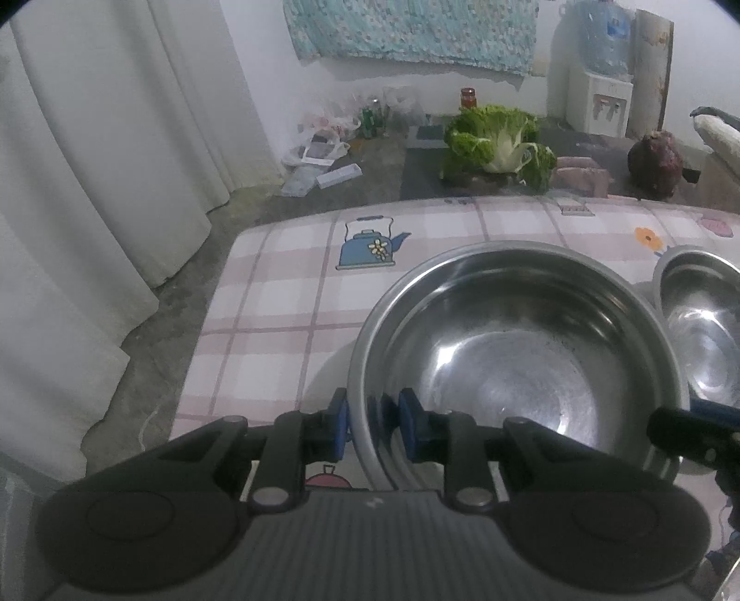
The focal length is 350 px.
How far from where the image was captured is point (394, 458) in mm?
140

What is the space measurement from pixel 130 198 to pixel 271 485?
122.8 centimetres

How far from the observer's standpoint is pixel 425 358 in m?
0.191

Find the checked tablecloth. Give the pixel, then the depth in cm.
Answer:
[277,296], 29.5 cm

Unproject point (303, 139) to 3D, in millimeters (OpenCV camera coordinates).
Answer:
(-332, -852, 1501)

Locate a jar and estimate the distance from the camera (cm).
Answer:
[467,98], 142.1 cm

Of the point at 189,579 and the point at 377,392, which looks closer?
the point at 189,579

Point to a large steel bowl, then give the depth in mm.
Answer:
[517, 351], 188 mm

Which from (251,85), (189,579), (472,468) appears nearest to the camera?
(189,579)

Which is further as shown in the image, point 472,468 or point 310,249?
point 310,249

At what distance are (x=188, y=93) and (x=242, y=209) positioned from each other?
58.6cm

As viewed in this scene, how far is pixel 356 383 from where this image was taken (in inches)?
5.95

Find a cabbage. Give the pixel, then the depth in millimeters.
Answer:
(500,143), 405 millimeters

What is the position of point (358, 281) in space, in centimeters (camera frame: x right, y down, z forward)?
(-1.2, -2.8, 28.9)

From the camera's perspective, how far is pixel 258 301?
295 millimetres

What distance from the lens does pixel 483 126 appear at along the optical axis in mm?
408

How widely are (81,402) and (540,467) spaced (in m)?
1.134

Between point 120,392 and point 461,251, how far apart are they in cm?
111.8

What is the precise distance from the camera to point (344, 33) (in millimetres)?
1294

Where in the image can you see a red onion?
(654, 159)

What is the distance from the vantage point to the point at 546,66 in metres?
1.293

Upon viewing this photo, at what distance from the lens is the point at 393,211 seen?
34.2 cm
